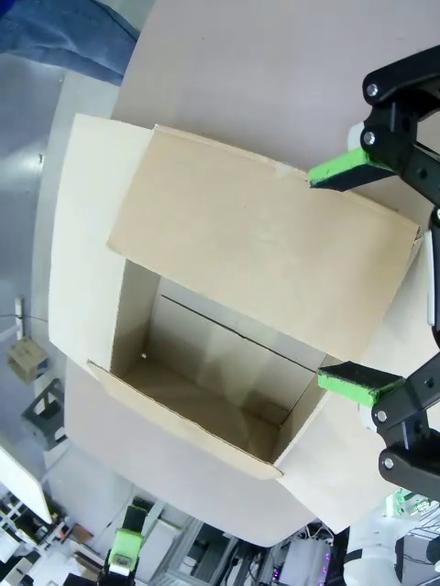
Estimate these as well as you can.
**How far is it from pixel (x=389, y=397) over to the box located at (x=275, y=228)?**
156 millimeters

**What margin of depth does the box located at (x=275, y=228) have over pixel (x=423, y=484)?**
152 millimeters

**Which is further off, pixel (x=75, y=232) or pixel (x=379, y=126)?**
Pixel (x=75, y=232)

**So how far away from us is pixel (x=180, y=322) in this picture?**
453 millimeters

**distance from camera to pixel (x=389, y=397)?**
91 millimeters

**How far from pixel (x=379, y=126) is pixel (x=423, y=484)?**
106 millimeters

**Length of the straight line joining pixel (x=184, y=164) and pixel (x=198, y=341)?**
269 millimeters

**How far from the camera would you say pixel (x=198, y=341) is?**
454 millimeters

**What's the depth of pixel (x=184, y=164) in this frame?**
237 millimeters

